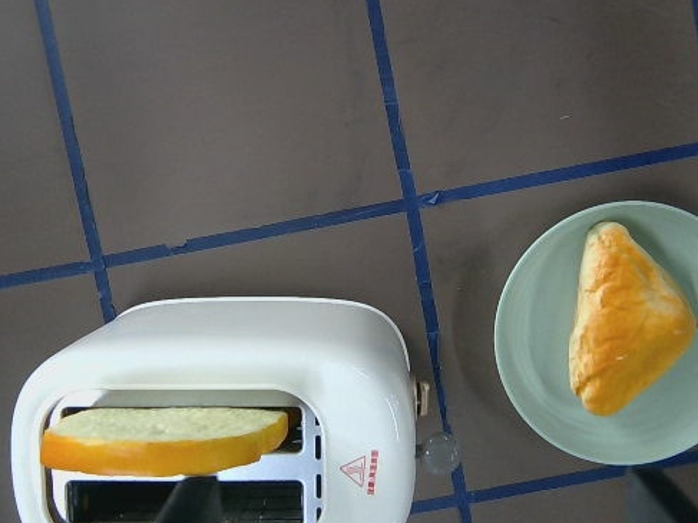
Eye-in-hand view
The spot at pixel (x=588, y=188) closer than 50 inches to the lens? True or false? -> true
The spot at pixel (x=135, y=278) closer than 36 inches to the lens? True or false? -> true
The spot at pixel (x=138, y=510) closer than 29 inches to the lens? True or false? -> true
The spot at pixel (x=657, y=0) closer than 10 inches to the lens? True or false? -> false
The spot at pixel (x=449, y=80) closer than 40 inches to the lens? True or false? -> true
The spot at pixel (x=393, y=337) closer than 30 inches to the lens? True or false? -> true
